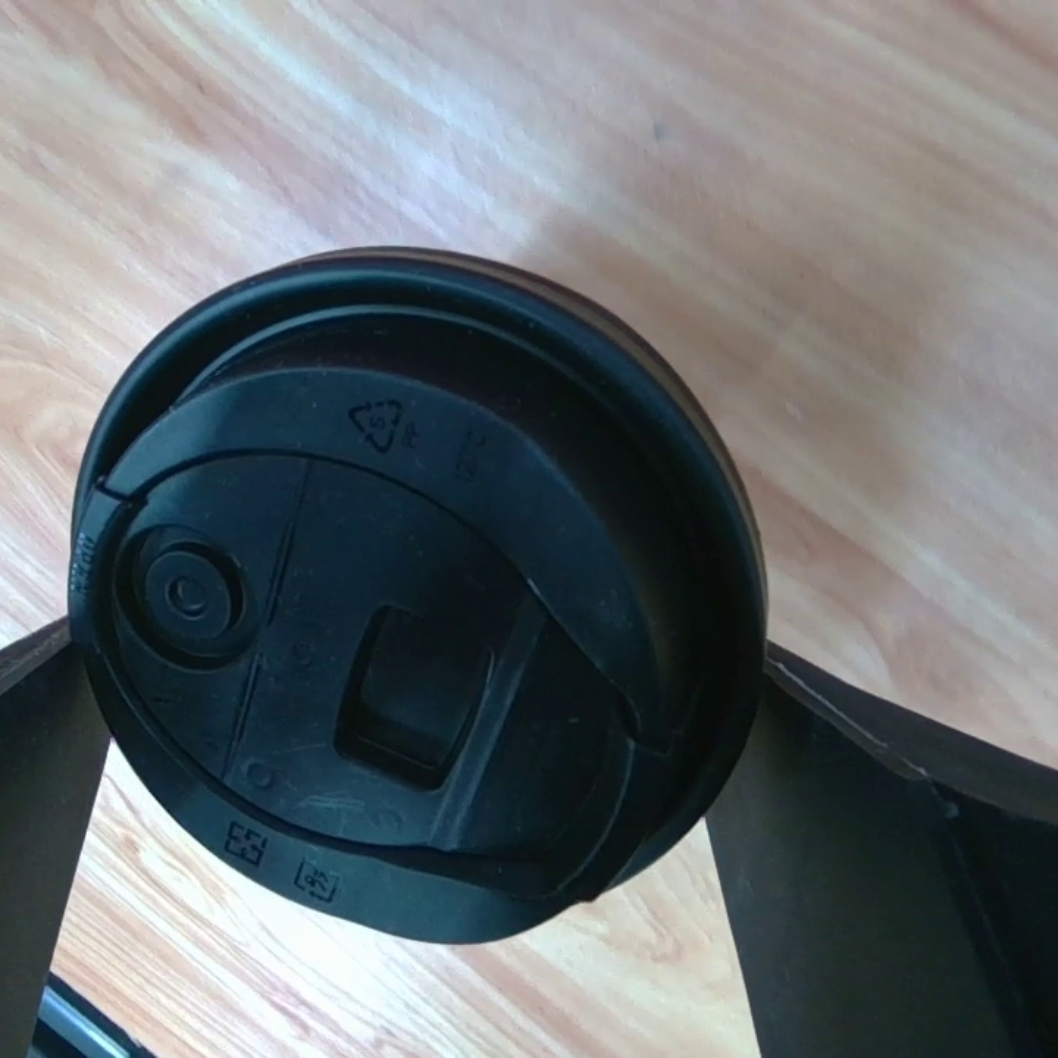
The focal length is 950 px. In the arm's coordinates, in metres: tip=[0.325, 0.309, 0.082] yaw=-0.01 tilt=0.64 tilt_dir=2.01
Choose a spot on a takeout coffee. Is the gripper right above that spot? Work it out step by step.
Takeout coffee: pixel (419, 594)
Spot straight below the gripper: (392, 634)
Error right in the image ~ 0.016 m
Error up in the image ~ 0.023 m
Image right, in the arm's axes = (cos(yaw), sin(yaw)) = (cos(-0.01), sin(-0.01)) = (1.000, -0.010)
Image up, in the arm's axes = (-sin(yaw), cos(yaw)) = (0.010, 1.000)
Move = error right * image right + error up * image up = 0.016 * (1.000, -0.010) + 0.023 * (0.010, 1.000) = (0.016, 0.023) m
Target = tip + move = (0.325, 0.309) + (0.016, 0.023) = (0.341, 0.332) m
Distance to move = sqrt(0.016**2 + 0.023**2) = 0.028 m
Lined up (within 0.02 m)? 0.028 >= 0.02, so no
